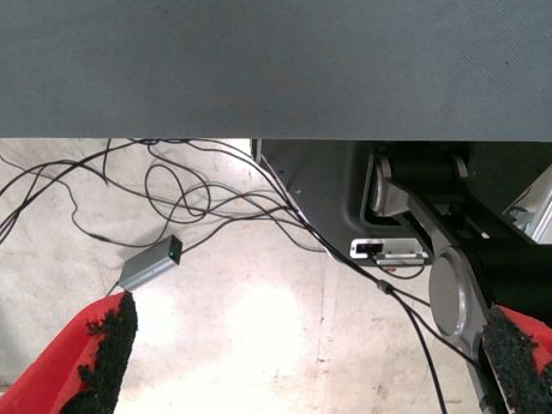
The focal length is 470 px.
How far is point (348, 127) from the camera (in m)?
0.23
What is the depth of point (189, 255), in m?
1.51
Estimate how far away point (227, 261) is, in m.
1.53
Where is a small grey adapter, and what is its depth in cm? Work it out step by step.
Pixel: (151, 262)
Edge pixels: (117, 282), (182, 245)
Size in pixels = √((182 − 117)² + (282 − 245)²) = 75 px
True size ≈ 24.0 cm
Distance = focal length × true size ÷ size in pixels = 470 × 24.0 ÷ 75 = 150.4 cm
